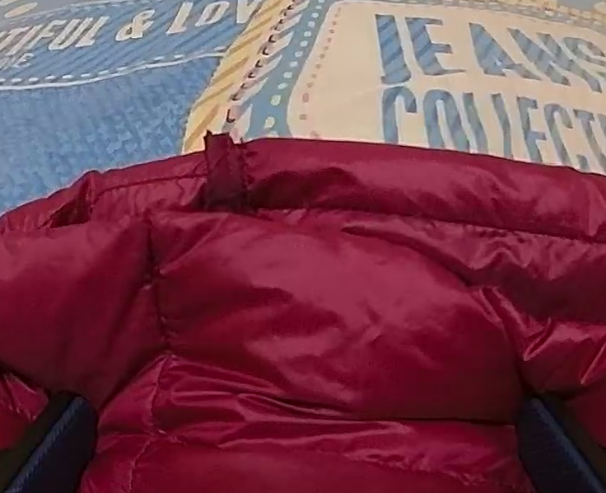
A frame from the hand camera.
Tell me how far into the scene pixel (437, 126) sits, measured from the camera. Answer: Its depth is about 20.4 centimeters.
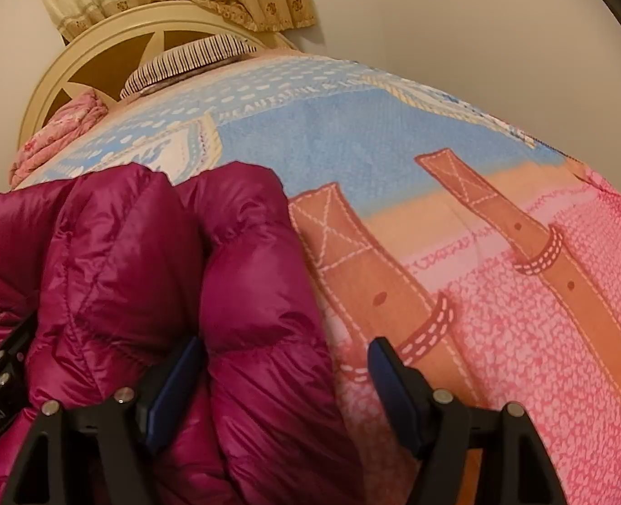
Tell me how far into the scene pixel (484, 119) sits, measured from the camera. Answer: Its depth is about 32.7 centimeters.
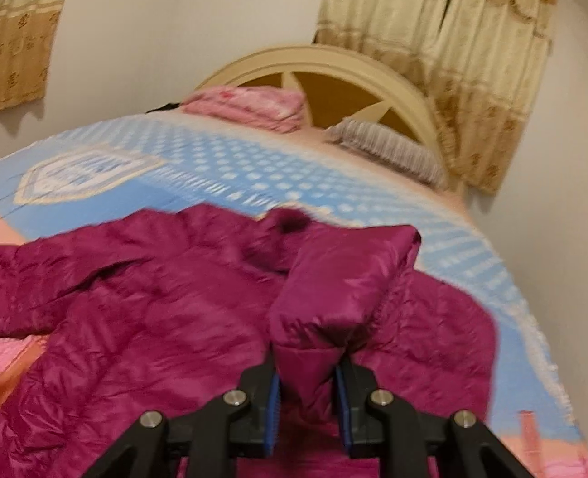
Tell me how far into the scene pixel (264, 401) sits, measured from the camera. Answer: Its depth is about 7.0 centimeters.
